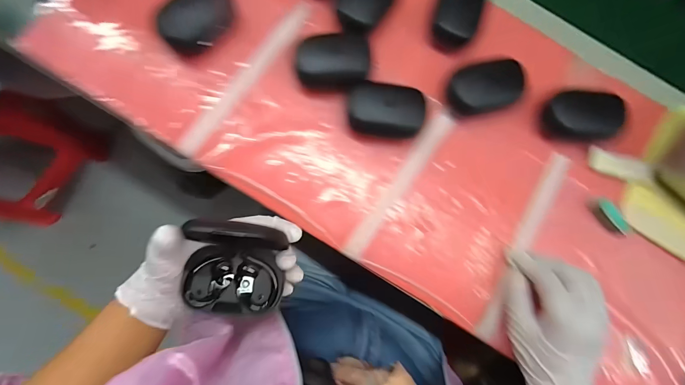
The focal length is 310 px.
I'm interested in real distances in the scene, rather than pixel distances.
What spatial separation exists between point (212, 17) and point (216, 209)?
2.844ft

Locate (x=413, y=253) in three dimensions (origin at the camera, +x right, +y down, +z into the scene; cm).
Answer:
(7.6, 6.5, 33.3)

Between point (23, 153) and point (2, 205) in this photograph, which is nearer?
point (2, 205)

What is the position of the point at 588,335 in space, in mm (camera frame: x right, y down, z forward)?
(216, 125, 273)

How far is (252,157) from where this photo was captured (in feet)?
1.097

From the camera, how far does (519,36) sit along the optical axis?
354 mm

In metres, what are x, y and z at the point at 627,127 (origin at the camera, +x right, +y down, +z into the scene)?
(0.311, -0.071, 0.339)

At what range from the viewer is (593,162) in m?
0.349

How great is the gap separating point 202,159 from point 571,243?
416 mm

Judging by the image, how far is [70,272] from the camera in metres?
1.033

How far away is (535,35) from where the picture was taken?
0.355 m

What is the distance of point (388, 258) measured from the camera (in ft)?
1.083

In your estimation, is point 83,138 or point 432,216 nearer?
point 432,216

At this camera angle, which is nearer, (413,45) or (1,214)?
(413,45)

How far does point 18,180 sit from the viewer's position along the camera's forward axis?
104.6 cm

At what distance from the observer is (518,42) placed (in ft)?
1.165

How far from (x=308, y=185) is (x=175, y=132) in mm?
153

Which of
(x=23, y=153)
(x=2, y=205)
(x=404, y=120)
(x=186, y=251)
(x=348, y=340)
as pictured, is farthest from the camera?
(x=23, y=153)

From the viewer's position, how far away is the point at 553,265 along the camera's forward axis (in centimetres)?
30.4

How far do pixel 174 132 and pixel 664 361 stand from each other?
579 mm

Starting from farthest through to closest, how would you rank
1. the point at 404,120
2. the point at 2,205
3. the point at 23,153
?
the point at 23,153 → the point at 2,205 → the point at 404,120

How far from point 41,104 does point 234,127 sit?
895 mm

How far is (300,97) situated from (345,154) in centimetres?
8.1
